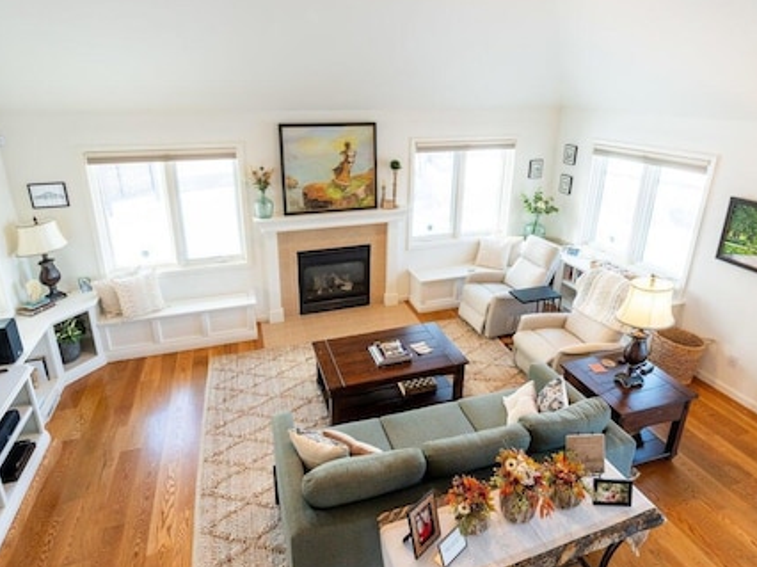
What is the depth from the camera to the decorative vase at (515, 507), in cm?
219.9
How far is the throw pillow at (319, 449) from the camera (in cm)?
263.9
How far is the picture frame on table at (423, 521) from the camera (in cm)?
204.5
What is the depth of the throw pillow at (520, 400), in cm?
315.7
